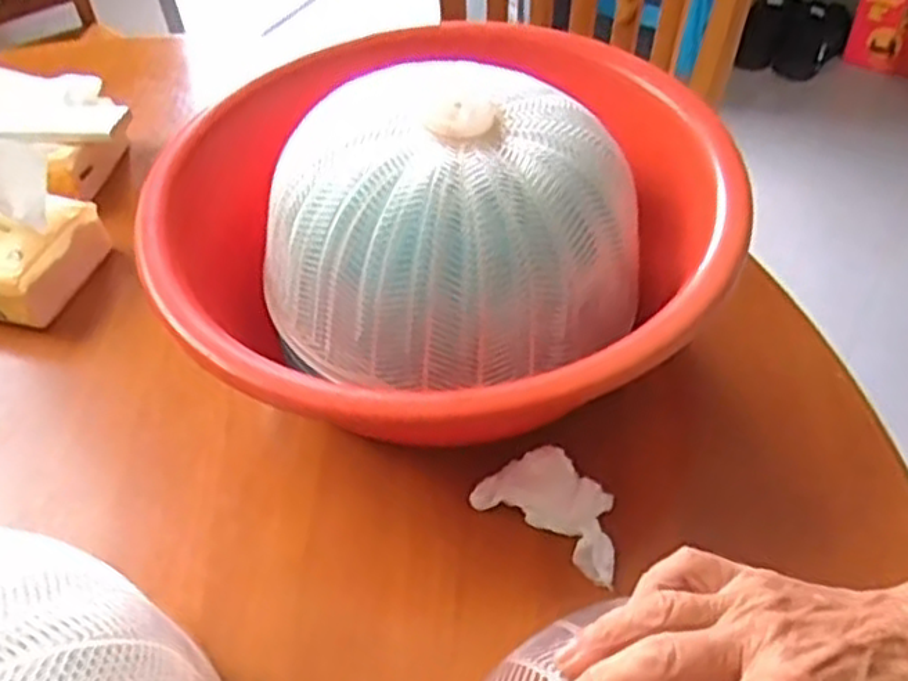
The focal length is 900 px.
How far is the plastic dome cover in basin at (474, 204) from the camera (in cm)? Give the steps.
Edges: (265, 226), (639, 223)
Physical size ≈ 22.8 cm
Size in pixels = sqrt((639 - 265)^2 + (226 - 223)^2) = 374 px
Distance = focal length * physical size / size in pixels = 900 * 22.8 / 374 = 54.9 cm
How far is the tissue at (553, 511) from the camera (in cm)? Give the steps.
Edges: (469, 495), (612, 584)
Physical size ≈ 9.8 cm
Size in pixels = sqrt((612 - 469)^2 + (584 - 495)^2) = 168 px
Distance = focal length * physical size / size in pixels = 900 * 9.8 / 168 = 52.5 cm
